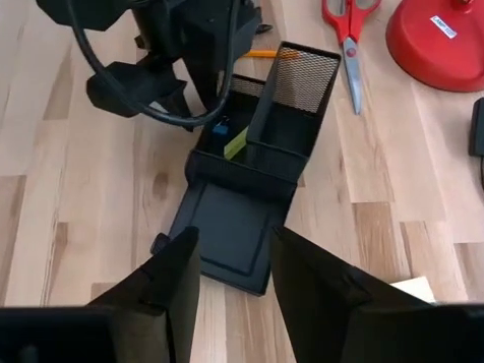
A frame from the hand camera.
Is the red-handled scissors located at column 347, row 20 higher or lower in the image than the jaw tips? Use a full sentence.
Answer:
The red-handled scissors located at column 347, row 20 is higher in the image.
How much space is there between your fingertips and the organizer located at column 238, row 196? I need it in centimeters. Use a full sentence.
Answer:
From the end effector fingertips to the organizer located at column 238, row 196 it is 23.8 cm.
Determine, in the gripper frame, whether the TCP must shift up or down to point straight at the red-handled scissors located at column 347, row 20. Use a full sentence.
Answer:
In gripper coordinates, the vertical direction toward the red-handled scissors located at column 347, row 20 is up.
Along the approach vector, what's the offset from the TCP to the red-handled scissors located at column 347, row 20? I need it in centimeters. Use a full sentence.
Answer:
The gripper's remaining advance to be level with the red-handled scissors located at column 347, row 20 is 35.3 cm.
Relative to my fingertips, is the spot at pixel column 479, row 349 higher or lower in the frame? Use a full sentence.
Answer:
In the frame, the spot at pixel column 479, row 349 appears lower than the fingertips.
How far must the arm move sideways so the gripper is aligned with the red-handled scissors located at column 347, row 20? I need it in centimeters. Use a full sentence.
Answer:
The left/right gap between the gripper fingers and the red-handled scissors located at column 347, row 20 measures 16.0 cm right.
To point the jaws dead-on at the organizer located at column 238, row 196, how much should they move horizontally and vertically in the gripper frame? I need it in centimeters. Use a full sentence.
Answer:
To line the gripper up with the organizer located at column 238, row 196 in its own frame, it should move 2.1 cm right and 8.0 cm down.
